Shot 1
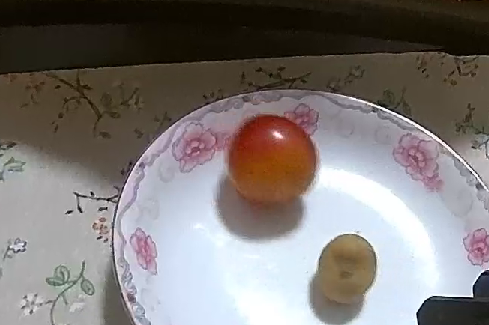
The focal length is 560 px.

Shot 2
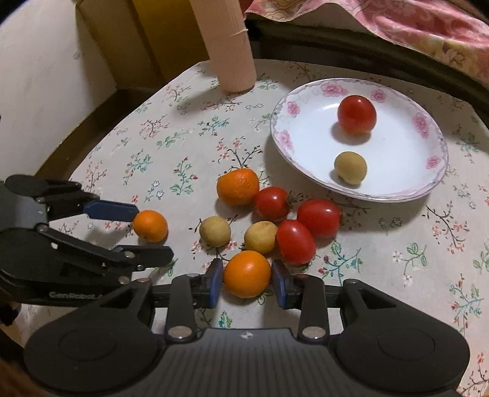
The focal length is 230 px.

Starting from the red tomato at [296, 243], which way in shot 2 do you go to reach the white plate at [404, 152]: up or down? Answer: Up.
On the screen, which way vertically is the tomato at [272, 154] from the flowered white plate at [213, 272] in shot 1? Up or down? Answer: Up.
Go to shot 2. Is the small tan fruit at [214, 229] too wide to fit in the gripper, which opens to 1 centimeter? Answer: Yep.
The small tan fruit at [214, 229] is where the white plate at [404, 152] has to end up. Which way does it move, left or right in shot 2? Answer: Left.
